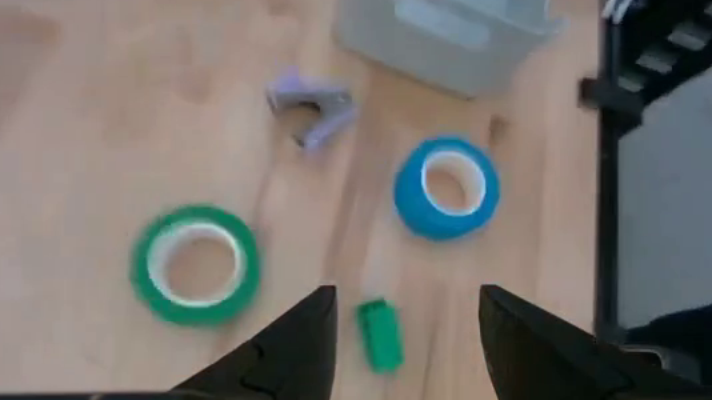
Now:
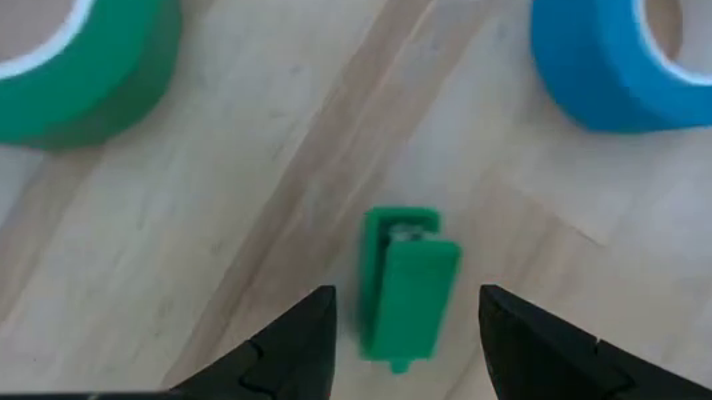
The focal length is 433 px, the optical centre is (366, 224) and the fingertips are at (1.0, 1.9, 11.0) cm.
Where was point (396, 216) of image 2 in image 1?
[367, 303]
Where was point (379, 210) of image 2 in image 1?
[360, 304]
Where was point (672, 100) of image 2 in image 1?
[458, 223]
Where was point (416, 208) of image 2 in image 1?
[375, 297]
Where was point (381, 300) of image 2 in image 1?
[371, 340]
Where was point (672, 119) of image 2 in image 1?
[462, 229]
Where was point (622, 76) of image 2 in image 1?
[432, 220]
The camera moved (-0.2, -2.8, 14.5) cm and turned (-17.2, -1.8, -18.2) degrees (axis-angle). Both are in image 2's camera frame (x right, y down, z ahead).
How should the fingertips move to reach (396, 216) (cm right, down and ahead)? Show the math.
Same point in image 1: (367, 303)
Lens distortion: small
Corrected for the turn = (367, 303) rotated by (17.2, 1.8, 18.2) degrees = (376, 173)
Disparity in y = 173 - 216 = -43 px
Pixels from centre = 173 - 224 = -51 px
Depth = (focal length * move down - pixels from centre * move ahead) / disparity = (433 * (-2.8) - (-51) * 14.5) / (-43) = (-1212.4 - (-739.5)) / (-43) = -472.9 / (-43) = 11.0 cm
Right of the camera = (x - centre x) * depth / focal length = (396 - 366) * 11.0 / 433 = 0.8 cm
Down from the camera = (y - centre y) * depth / focal length = (216 - 224) * 11.0 / 433 = -0.2 cm
Offset = (right, down, depth) - fingertips = (0.8, -0.2, 11.0) - (1.0, 1.9, 11.0) = (-0.2, -2.1, 0.0) cm
Between the fingers? no
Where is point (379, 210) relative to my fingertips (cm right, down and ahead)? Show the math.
Same point in image 1: (360, 304)
Lens distortion: small
Corrected for the turn = (360, 304) rotated by (17.2, 1.8, 18.2) degrees = (370, 171)
Disparity in y = 171 - 210 = -39 px
Pixels from centre = 171 - 224 = -53 px
Depth = (focal length * move down - pixels from centre * move ahead) / disparity = (433 * (-2.8) - (-53) * 14.5) / (-39) = (-1212.4 - (-768.5)) / (-39) = -443.9 / (-39) = 11.4 cm
Right of the camera = (x - centre x) * depth / focal length = (379 - 366) * 11.4 / 433 = 0.3 cm
Down from the camera = (y - centre y) * depth / focal length = (210 - 224) * 11.4 / 433 = -0.4 cm
Offset = (right, down, depth) - fingertips = (0.3, -0.4, 11.4) - (1.0, 1.9, 11.0) = (-0.7, -2.3, 0.4) cm
Between the fingers? no
